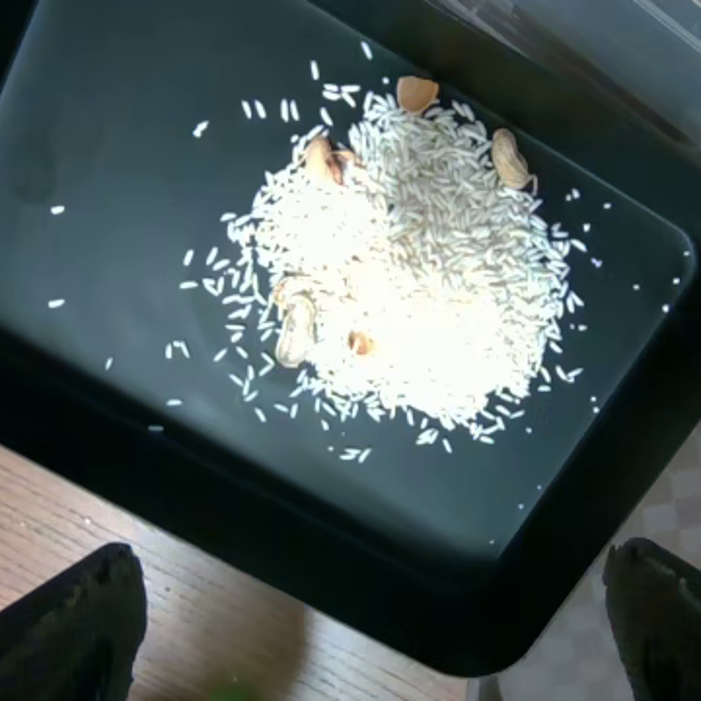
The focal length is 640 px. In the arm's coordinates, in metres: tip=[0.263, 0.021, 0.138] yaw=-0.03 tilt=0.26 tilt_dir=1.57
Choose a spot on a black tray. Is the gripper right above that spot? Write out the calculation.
Black tray: at (433, 544)
Spot straight below the gripper: (372, 365)
Gap right in the picture: about 0.025 m
Gap up in the picture: about -0.074 m
Picture right, in the arm's axes = (cos(yaw), sin(yaw)) = (cos(-0.03), sin(-0.03)) = (1.000, -0.030)
Picture up, in the arm's axes = (-sin(yaw), cos(yaw)) = (0.030, 1.000)
Move = gap right * picture right + gap up * picture up = 0.025 * (1.000, -0.030) + (-0.074) * (0.030, 1.000) = (0.023, -0.075) m
Target = tip + move = (0.263, 0.021) + (0.023, -0.075) = (0.286, -0.054) m
Length of the move = sqrt(0.023^2 + (-0.075)^2) = 0.078 m
Lined up (within 0.02 m)? 0.078 >= 0.02, so no
